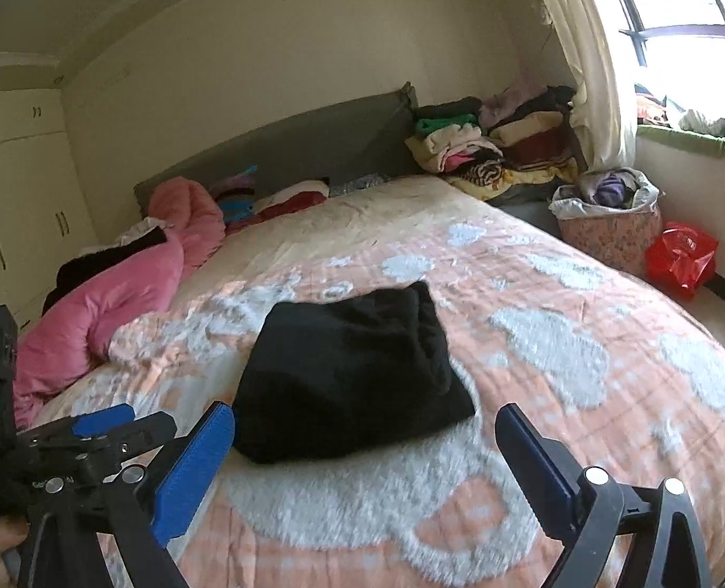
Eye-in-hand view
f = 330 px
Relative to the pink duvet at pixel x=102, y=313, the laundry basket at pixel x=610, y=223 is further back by 421 millimeters.
